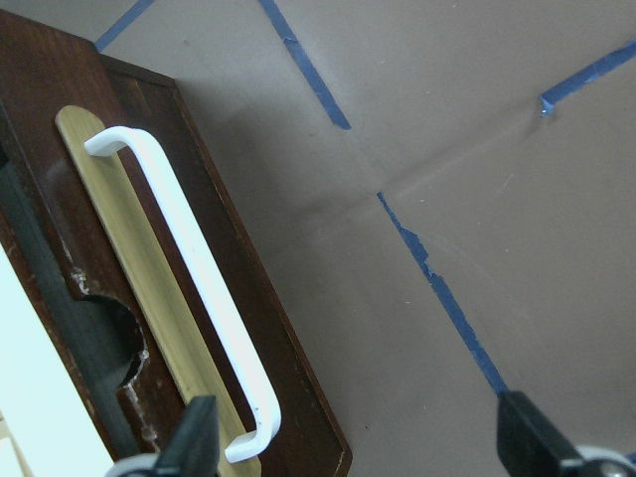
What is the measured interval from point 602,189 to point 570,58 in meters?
0.09

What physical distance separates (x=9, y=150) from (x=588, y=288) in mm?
338

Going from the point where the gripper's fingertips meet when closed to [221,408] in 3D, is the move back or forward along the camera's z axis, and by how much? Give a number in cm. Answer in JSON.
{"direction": "forward", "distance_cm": 6.0}

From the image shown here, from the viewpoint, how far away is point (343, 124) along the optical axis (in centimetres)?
34.4

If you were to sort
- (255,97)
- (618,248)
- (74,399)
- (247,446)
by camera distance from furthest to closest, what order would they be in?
(255,97), (618,248), (247,446), (74,399)

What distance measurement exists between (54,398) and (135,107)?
202mm

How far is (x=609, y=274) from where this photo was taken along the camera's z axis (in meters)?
0.30

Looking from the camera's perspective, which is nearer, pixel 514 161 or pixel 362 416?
pixel 514 161

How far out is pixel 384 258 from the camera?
34.8 centimetres

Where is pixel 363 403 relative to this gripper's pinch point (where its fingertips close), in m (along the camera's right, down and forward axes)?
(0.021, 0.075, 0.208)

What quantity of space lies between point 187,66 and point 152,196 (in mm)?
178

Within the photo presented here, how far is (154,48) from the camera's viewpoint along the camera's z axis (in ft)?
1.25

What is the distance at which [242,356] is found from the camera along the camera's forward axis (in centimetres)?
20.3

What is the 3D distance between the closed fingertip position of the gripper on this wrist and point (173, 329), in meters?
0.10

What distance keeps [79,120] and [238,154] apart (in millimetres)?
160

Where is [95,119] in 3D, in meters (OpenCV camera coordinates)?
(-0.114, -0.058, 0.230)

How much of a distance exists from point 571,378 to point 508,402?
22.2 cm

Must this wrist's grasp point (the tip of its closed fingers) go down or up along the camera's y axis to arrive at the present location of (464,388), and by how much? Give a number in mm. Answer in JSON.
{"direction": "down", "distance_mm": 54}

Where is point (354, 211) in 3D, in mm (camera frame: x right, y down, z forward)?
(23, -18, 349)

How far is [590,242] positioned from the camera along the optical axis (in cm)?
30.5

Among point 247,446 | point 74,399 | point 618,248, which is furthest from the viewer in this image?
point 618,248

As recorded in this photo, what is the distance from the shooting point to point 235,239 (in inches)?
14.22

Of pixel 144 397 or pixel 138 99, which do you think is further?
pixel 138 99

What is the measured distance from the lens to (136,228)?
0.709 feet

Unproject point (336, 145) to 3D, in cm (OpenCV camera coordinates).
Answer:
(1.0, -6.8, 34.7)

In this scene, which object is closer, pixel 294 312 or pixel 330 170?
pixel 330 170

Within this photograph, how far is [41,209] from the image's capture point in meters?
0.18
